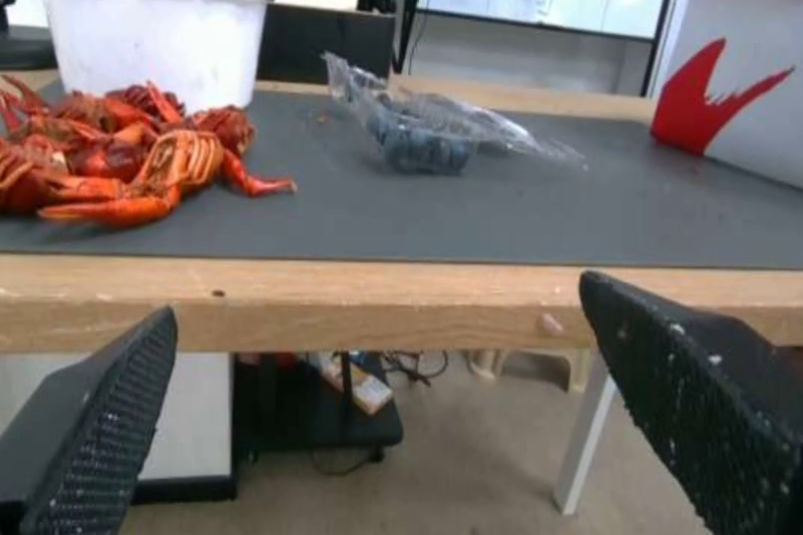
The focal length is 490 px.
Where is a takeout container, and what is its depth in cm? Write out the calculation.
Location: (124, 32)
Endpoints: (51, 32), (258, 50)
Apparent size = sqrt((258 - 51)^2 + (50 - 32)^2) = 208 px
Actual size: about 18.7 cm
Depth = focal length * actual size / apparent size = 490 * 18.7 / 208 = 44.1 cm
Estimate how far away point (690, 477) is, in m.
0.084
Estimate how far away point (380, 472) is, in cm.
123.7
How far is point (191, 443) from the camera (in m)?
1.070
